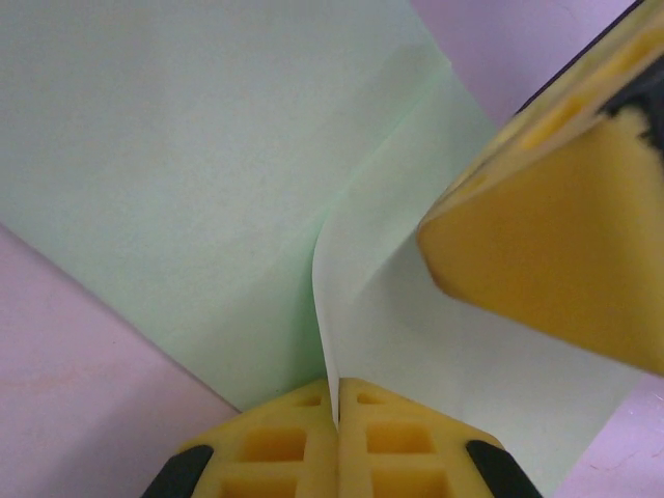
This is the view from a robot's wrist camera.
Prompt: Quick one: depth of pixel (562, 387) (cm)?
Response: 13.6

Prompt: Where along the depth axis is the sheet near (330, 311), counting from the camera (cm)?
Response: 9.5

Prompt: Tell me: pixel (100, 336) or pixel (460, 79), which is nearer the camera?
Response: pixel (100, 336)

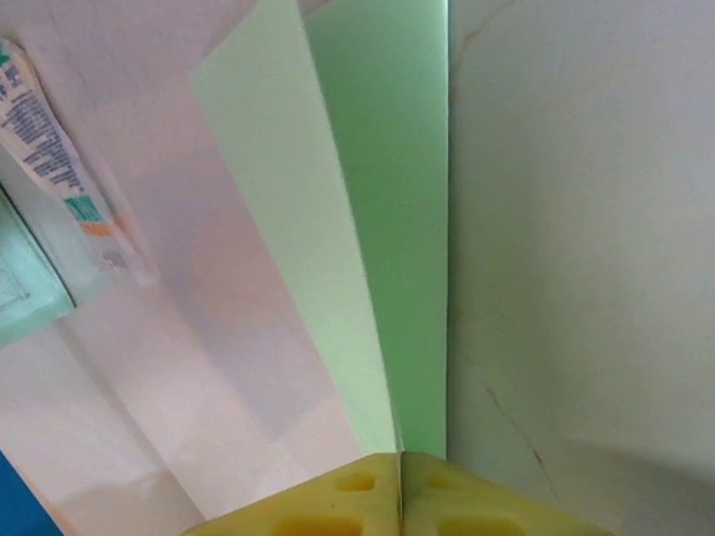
Prompt: Quick one: depth of the packet near (30, 135) (cm)?
Response: 26.3

Prompt: Where along the depth axis is pixel (15, 2), counting from the camera (cm)?
Response: 21.1

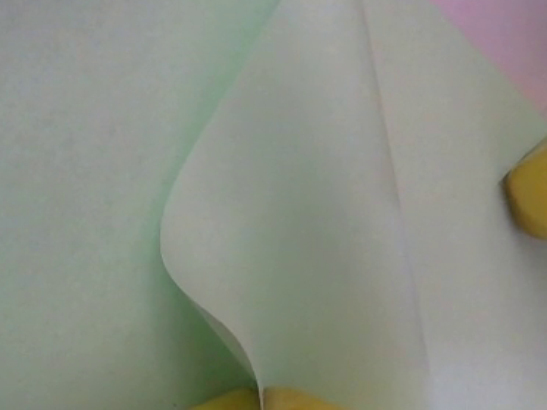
Prompt: Quick one: depth of pixel (324, 83) (cm)?
Response: 10.1

Prompt: Where along the depth axis is pixel (388, 41), counting from the camera (cm)?
Response: 10.9

